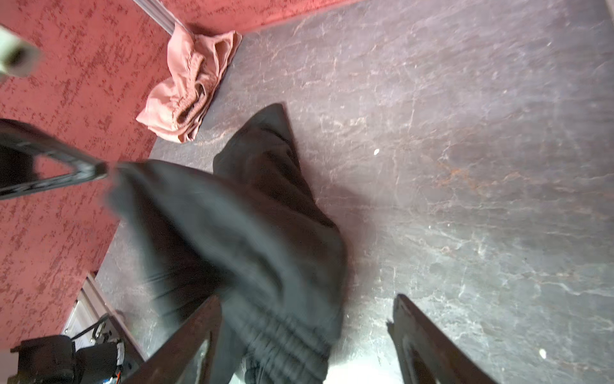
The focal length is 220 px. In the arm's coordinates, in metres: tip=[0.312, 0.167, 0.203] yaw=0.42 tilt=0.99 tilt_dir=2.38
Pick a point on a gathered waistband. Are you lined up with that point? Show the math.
Gathered waistband: pixel (288, 335)
Spot straight below the gripper: (383, 295)
Error right in the image ≈ -0.091 m
Error up in the image ≈ -0.035 m
Image right, in the arm's axes = (cos(yaw), sin(yaw)) = (cos(0.42), sin(0.42)) = (0.913, 0.408)
Image up, in the arm's axes = (-sin(yaw), cos(yaw)) = (-0.408, 0.913)
Move = error right × image right + error up × image up = -0.091 × (0.913, 0.408) + (-0.035) × (-0.408, 0.913) = (-0.069, -0.069) m
New position = tip + move = (0.312, 0.167) + (-0.069, -0.069) = (0.243, 0.098) m
Length of the move = √((-0.069)² + (-0.069)²) = 0.098 m
Lined up (within 0.02 m)? 0.098 ≥ 0.02, so no
